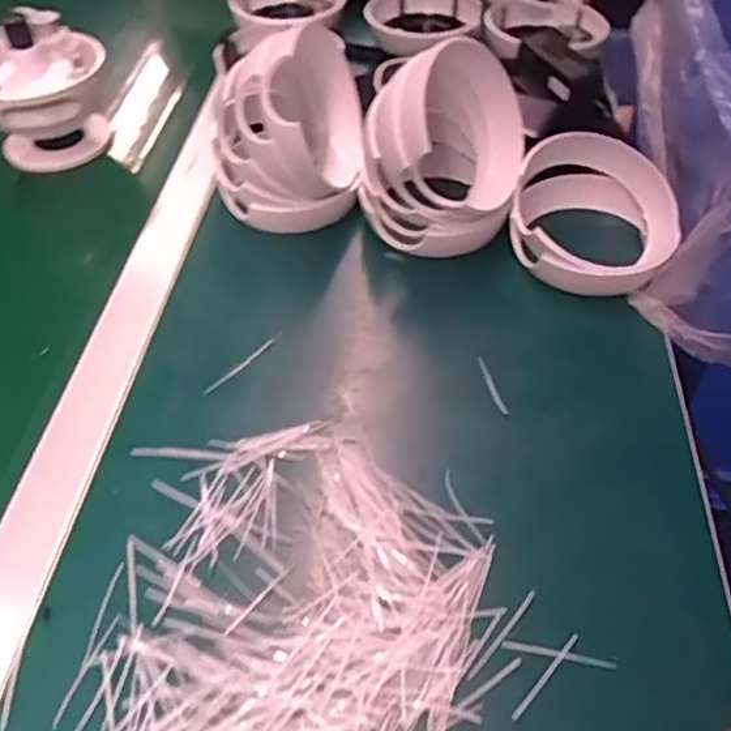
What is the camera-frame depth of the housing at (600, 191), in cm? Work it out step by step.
Edges: (509, 214), (678, 214)
True size parallel to the image plane: about 12.2 cm
Size in pixels = 678 - 509 = 169 px
Focal length: about 730 px
Depth = focal length * true size / size in pixels = 730 * 12.2 / 169 = 52.7 cm
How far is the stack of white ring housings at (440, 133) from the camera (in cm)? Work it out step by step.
Edges: (447, 38), (445, 257)
True size parallel to the image plane: about 16.0 cm
Size in pixels = sqrt((447 - 445)^2 + (257 - 38)^2) = 219 px
Depth = focal length * true size / size in pixels = 730 * 16.0 / 219 = 53.3 cm
